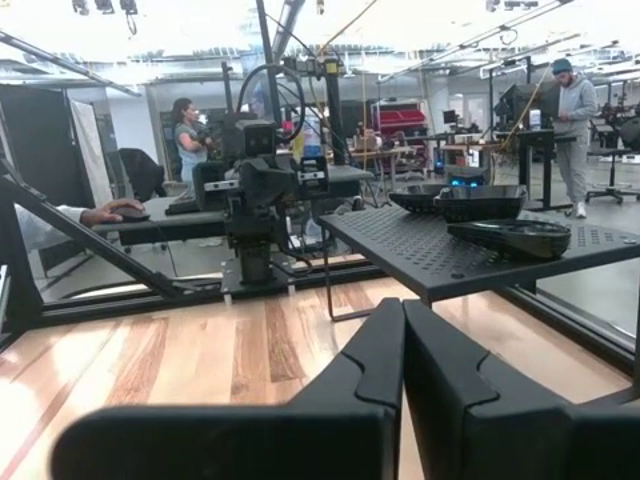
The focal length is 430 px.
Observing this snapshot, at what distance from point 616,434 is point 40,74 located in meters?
5.586

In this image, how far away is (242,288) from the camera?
756mm

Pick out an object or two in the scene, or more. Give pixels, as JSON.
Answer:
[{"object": "person", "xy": [576, 112]}]

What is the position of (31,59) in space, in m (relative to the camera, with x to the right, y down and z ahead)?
(-2.793, -1.759, 4.521)

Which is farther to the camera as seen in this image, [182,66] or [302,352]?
[182,66]

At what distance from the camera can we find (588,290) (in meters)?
2.558

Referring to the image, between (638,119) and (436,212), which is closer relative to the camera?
(436,212)

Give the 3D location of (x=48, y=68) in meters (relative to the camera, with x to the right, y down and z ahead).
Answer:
(-2.665, -1.693, 4.572)

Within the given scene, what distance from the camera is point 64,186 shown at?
329.7cm

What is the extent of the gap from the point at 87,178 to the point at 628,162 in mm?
5752

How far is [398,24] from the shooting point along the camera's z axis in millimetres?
4524

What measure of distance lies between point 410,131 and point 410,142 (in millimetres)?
116

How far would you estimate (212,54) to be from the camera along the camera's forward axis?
4.632 meters

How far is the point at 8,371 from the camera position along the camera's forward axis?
23.54 inches

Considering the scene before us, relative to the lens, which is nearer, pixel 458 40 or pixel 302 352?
pixel 302 352

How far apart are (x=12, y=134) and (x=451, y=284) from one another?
10.971 ft

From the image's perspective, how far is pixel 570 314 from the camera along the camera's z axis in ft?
1.811

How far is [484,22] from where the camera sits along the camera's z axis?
15.025 ft
